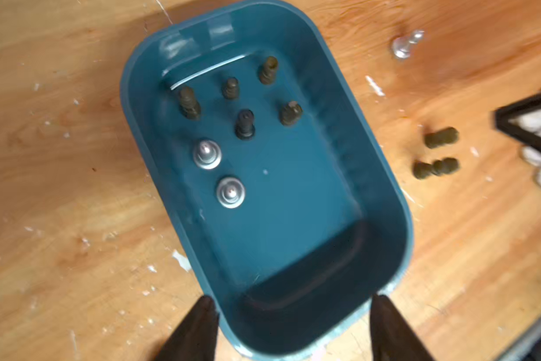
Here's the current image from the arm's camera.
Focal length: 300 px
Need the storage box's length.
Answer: 24.8 centimeters.
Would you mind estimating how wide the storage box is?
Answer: 16.7 centimeters.
